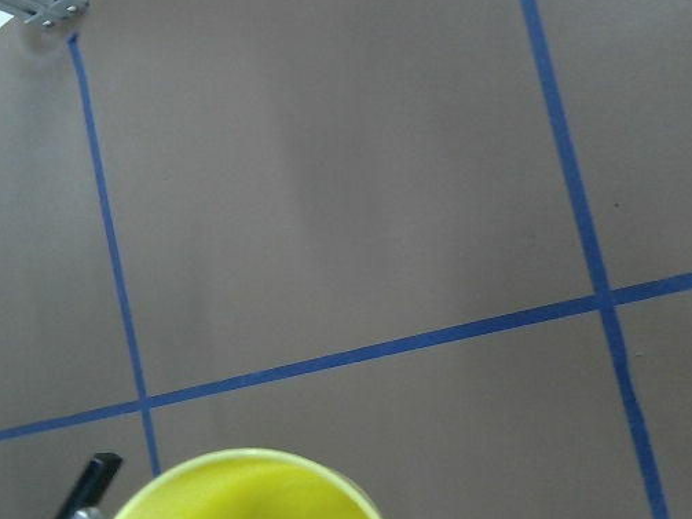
Operator: Tell me how far it is between pixel (486, 395) and pixel (478, 468). Measure in mm.
Robot: 50 mm
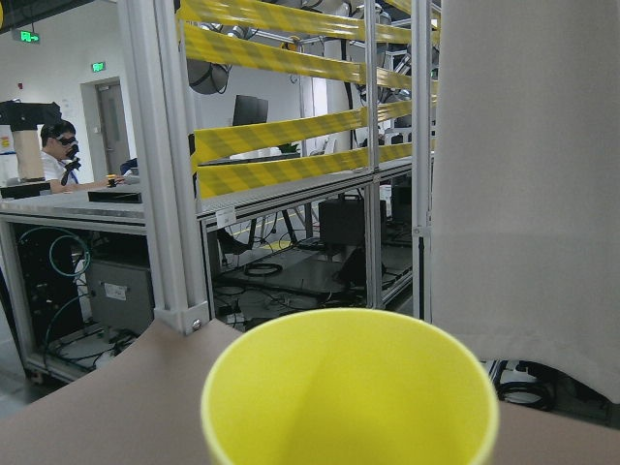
Operator: Tell me how far it is between pixel (454, 394) and pixel (604, 182). Measure in mm.
Robot: 748 mm
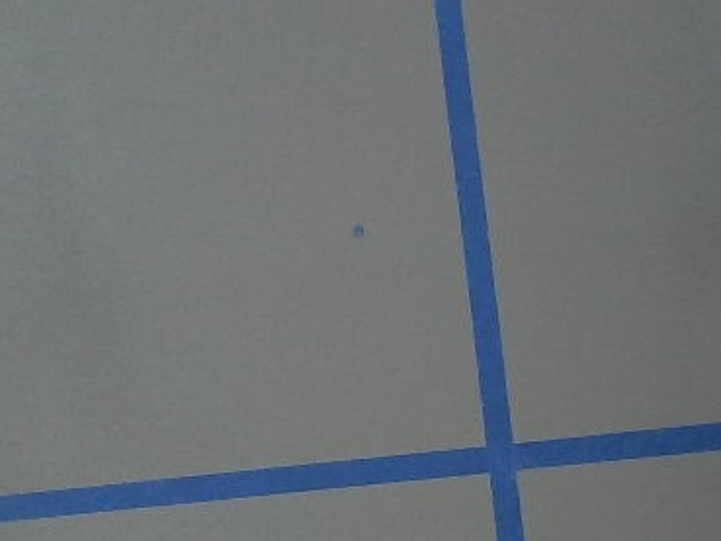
Operator: Tell me how far it is between pixel (475, 461) and pixel (518, 202). Measure in mm.
Robot: 101 mm
